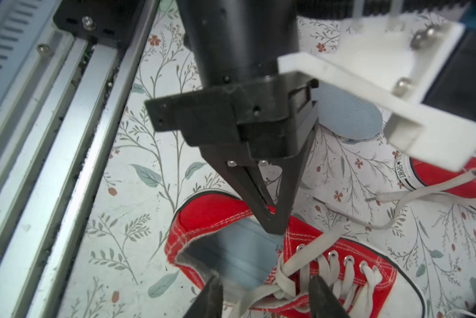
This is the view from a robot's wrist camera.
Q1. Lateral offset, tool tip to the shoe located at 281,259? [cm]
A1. Lining my fingers up with the shoe located at 281,259 takes a sideways move of 1 cm to the right.

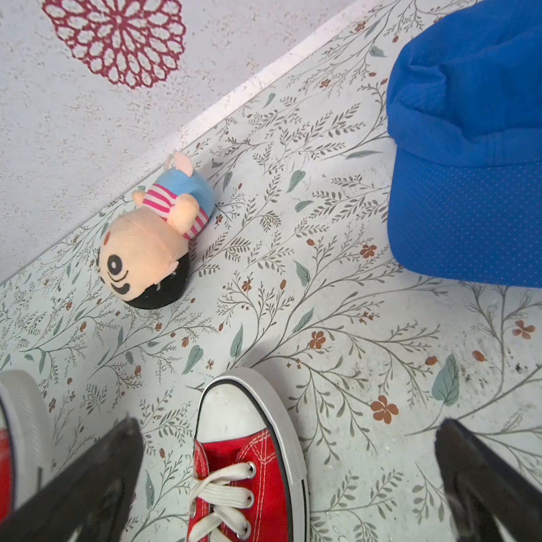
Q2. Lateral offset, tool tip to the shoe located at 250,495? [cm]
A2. Lining my fingers up with the shoe located at 250,495 takes a sideways move of 3 cm to the left.

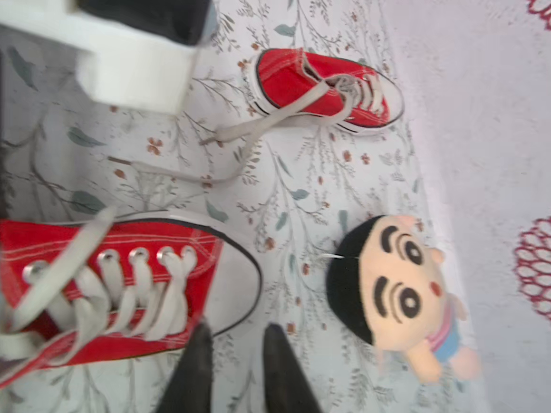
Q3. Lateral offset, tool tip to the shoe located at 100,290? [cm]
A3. Lining my fingers up with the shoe located at 100,290 takes a sideways move of 7 cm to the left.

